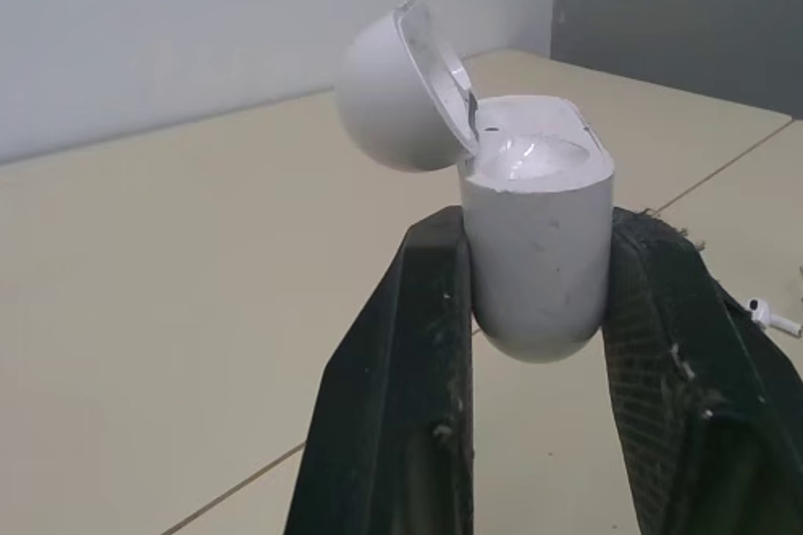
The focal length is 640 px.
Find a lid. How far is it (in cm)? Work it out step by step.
Position in the image: (404, 97)
Endpoints: (364, 32), (446, 165)
Size in pixels = sqrt((446 - 364)^2 + (165 - 32)^2) = 156 px
Physical size ≈ 2.0 cm
Depth = focal length * physical size / size in pixels = 640 * 2.0 / 156 = 8.2 cm
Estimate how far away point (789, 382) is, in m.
0.06
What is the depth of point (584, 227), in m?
0.08
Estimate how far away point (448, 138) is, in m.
0.08
